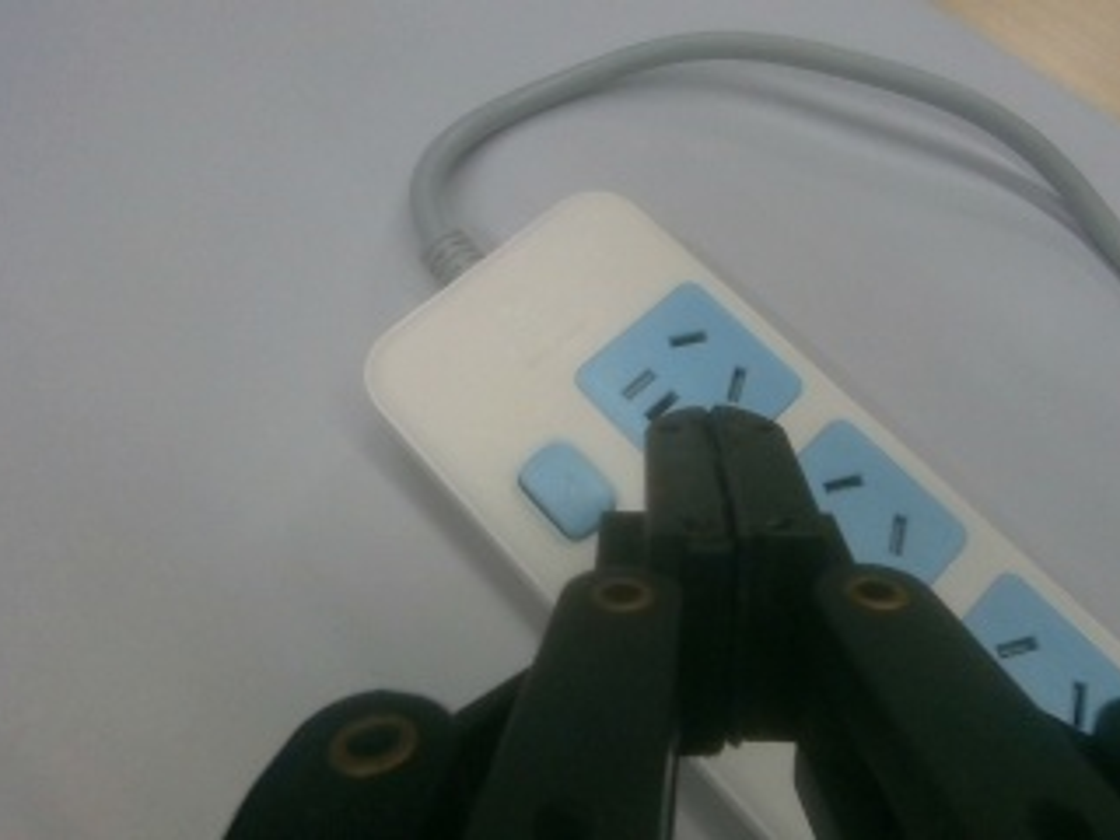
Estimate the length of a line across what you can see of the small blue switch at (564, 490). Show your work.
Actual size ~ 1.2 cm
Endpoints: (544, 509), (593, 465)
Size in pixels = sqrt((593 - 544)**2 + (509 - 465)**2) = 66 px
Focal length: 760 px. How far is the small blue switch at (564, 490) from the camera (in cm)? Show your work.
Distance = focal length * actual size / size in pixels = 760 * 1.2 / 66 = 13.8 cm
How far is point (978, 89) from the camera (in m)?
0.22
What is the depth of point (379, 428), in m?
0.17
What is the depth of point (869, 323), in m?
0.19
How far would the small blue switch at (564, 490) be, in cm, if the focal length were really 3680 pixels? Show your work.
Distance = focal length * actual size / size in pixels = 3680 * 1.2 / 66 = 66.9 cm
